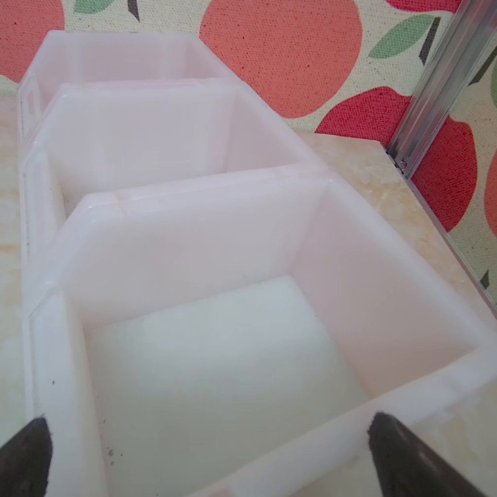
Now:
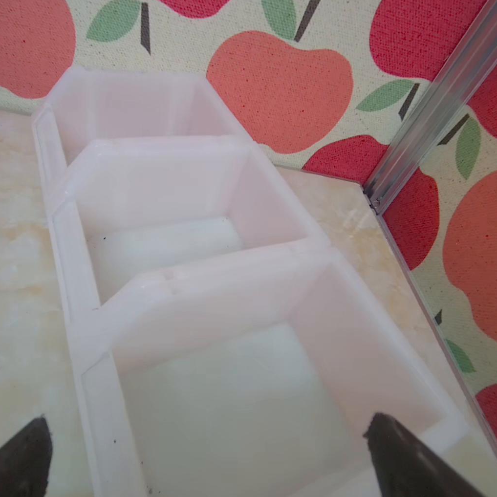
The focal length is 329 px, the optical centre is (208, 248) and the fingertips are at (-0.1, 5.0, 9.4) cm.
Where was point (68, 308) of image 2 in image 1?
[26, 253]
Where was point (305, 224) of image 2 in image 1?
[297, 152]
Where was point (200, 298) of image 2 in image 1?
[162, 223]
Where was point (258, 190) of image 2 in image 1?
[250, 131]
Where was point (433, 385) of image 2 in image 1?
[465, 314]
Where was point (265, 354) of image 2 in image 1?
[261, 309]
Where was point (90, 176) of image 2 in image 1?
[59, 123]
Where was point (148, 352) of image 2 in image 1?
[114, 298]
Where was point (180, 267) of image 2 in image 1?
[138, 189]
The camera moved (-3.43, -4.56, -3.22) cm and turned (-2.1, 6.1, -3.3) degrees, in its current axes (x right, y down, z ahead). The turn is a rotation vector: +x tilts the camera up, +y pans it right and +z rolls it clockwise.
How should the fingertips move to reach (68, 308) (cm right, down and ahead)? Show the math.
Match in image 1: (26, 253)
Lens distortion: small
Without the rotation = (26, 253) rotated by (2.1, -6.1, 3.3) degrees = (-23, 229)
Parallax in x = -23 - 68 = -91 px
Pixels from centre = -23 - 208 = -231 px
Depth = (focal length × move right - pixels from centre × move ahead) / parallax = (329 × (-3.43) - (-231) × (-3.22)) / (-91) = (-1128.47 - 743.82) / (-91) = -1872.29 / (-91) = 20.6 cm
Right of the camera ≈ -8.8 cm
Down from the camera ≈ 3.5 cm
From the fingertips = (right, down, depth) - fingertips = (-8.8, 3.5, 20.6) - (-0.1, 5.0, 9.4) = (-8.7, -1.5, 11.2) cm
Between the fingers? no
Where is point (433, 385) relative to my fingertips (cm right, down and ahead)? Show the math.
Match in image 1: (465, 314)
Lens distortion: small
Without the rotation = (465, 314) rotated by (2.1, -6.1, 3.3) degrees = (408, 310)
Parallax in y = 310 - 385 = -75 px
Pixels from centre = 310 - 248 = 62 px
Depth = (focal length × move down - pixels from centre × move ahead) / parallax = (329 × (-4.56) - 62 × (-3.22)) / (-75) = (-1500.24 - (-199.64)) / (-75) = -1300.6 / (-75) = 17.3 cm
Right of the camera ≈ 11.8 cm
Down from the camera ≈ 6.8 cm
From the fingertips = (right, down, depth) - fingertips = (11.8, 6.8, 17.3) - (-0.1, 5.0, 9.4) = (11.9, 1.8, 7.9) cm
Between the fingers? no
